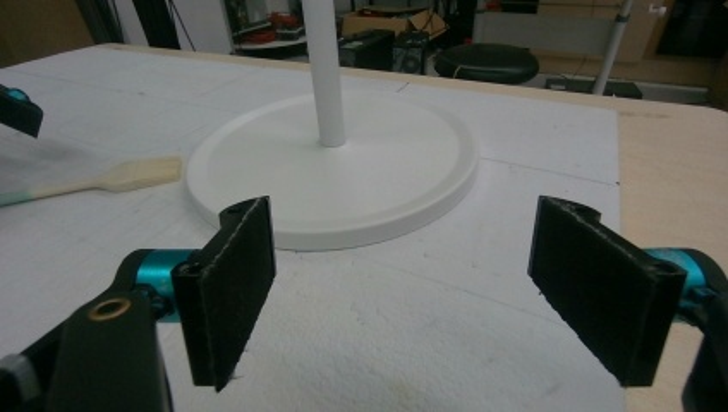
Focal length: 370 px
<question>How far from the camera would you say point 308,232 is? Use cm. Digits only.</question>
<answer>19.3</answer>
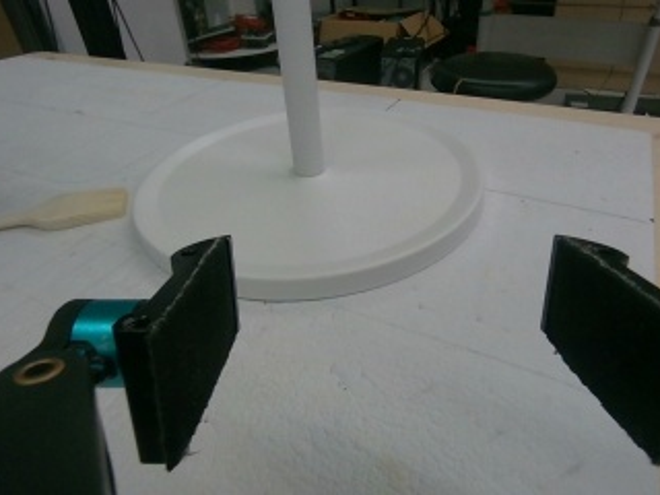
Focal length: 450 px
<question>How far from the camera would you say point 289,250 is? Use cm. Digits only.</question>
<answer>20.9</answer>
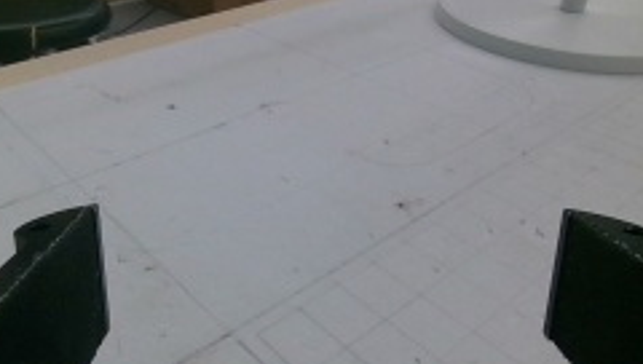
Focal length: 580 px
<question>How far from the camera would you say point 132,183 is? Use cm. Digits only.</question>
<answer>27.4</answer>
